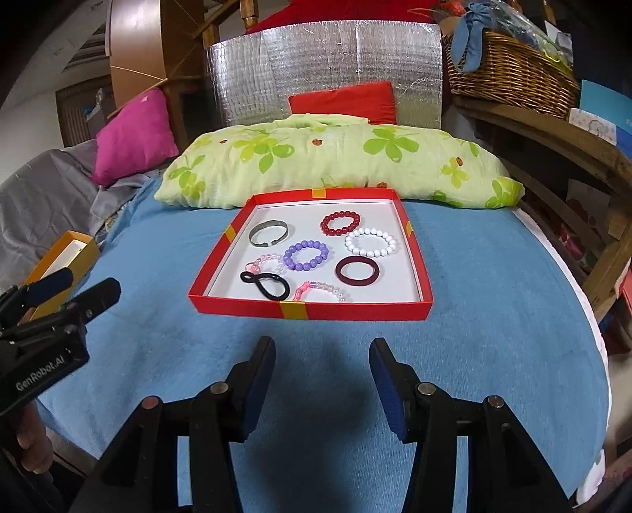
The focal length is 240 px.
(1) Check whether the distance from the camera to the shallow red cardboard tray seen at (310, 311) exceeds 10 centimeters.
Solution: Yep.
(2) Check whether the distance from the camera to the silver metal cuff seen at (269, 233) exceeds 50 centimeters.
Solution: Nope.
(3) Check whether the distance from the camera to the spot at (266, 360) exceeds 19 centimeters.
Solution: Nope.
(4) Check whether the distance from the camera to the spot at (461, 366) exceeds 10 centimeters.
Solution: Yep.
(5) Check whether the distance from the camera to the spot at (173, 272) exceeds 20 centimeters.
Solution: Yep.
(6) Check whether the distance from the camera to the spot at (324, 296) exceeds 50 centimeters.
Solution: Nope.
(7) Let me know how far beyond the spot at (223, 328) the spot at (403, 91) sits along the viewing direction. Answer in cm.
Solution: 45.2
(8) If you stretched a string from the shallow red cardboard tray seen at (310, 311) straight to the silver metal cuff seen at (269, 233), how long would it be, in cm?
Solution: 18.5
